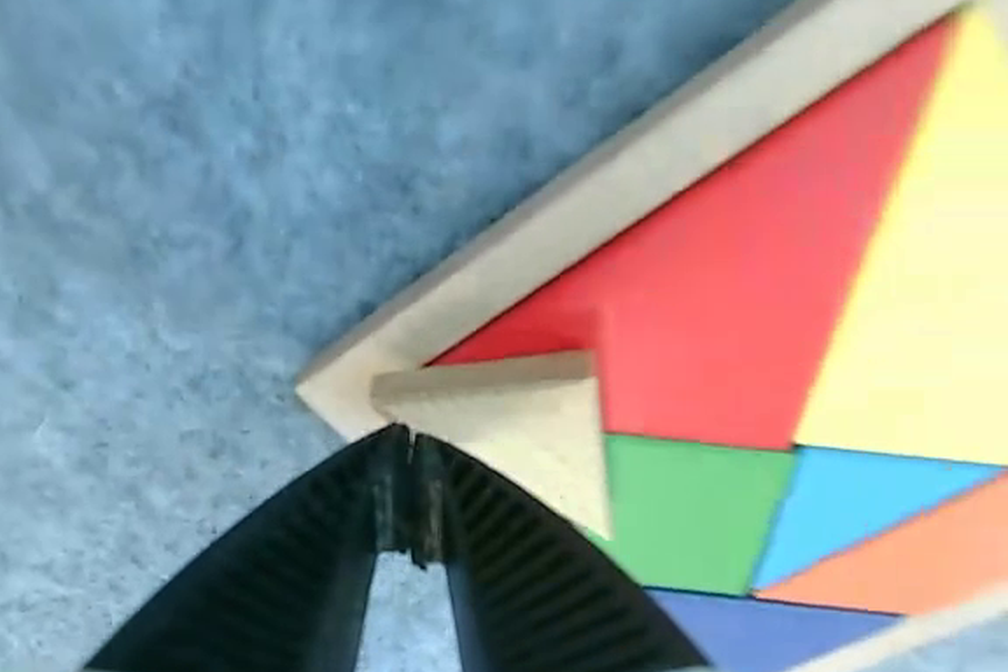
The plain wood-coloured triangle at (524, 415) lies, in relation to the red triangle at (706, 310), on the left side of it in the image.
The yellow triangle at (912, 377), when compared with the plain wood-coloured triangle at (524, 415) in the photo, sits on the right.
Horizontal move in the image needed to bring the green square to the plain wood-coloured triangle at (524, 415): left.
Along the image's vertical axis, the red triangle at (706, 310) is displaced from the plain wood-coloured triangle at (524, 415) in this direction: up.
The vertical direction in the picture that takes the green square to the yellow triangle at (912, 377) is up.
